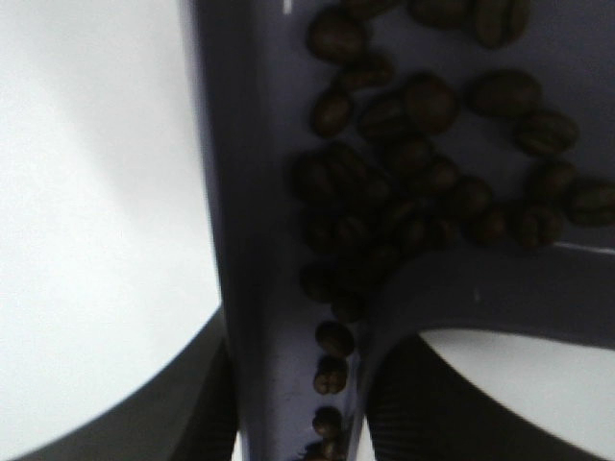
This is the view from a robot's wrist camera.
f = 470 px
Seen from the camera, of the spot at pixel 152,314 and the spot at pixel 419,244 the further one is the spot at pixel 152,314.
The spot at pixel 101,142 sits 5 inches from the camera.
Relative to the camera, the spot at pixel 25,308 is deeper than the spot at pixel 391,105 by 3 inches.
The vector from the spot at pixel 101,142 to the spot at pixel 25,308 has a length of 4 inches.
The straight-line distance between the spot at pixel 557,355 and the spot at pixel 419,244 is 2 inches.
The distance of the spot at pixel 391,105 from the spot at pixel 152,314 is about 4 inches.
The camera is separated from the spot at pixel 340,301 by 5 inches.
In camera coordinates, the spot at pixel 557,355 has a depth of 5 inches.
